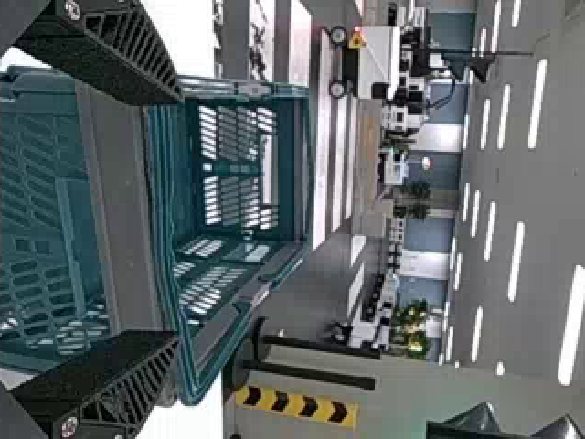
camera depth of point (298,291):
3.9 metres
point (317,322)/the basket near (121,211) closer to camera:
the basket near (121,211)
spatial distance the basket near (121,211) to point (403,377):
3.0 metres
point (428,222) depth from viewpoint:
13.1 metres
